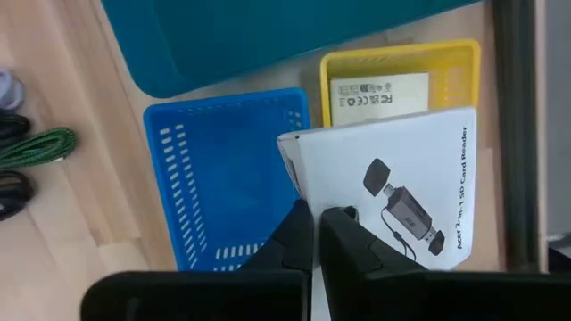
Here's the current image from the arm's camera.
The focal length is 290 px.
Would you say pixel (x=17, y=238) or pixel (x=355, y=241) is farther from the camera?
pixel (x=17, y=238)
What's the distance from my viewpoint to pixel (x=207, y=56) (mm)? Leave out the unit.
242
I want to know how far pixel (x=142, y=105) is from the camera. I need it in mm. Leave out the unit.
250
